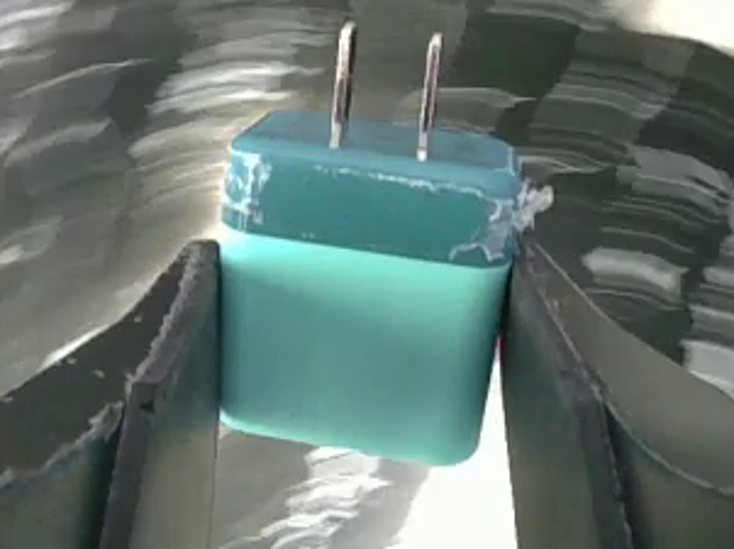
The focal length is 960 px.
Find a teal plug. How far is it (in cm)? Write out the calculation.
Position in the image: (364, 230)
Edge pixels: (221, 214), (510, 264)
Size in pixels = √((510 - 221)² + (264 - 214)²) = 293 px
True size ≈ 4.0 cm
Depth = focal length · true size / size in pixels = 960 · 4.0 / 293 = 13.1 cm
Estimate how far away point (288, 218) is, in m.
0.129
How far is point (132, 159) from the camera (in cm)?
35.7
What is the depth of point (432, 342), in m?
0.130
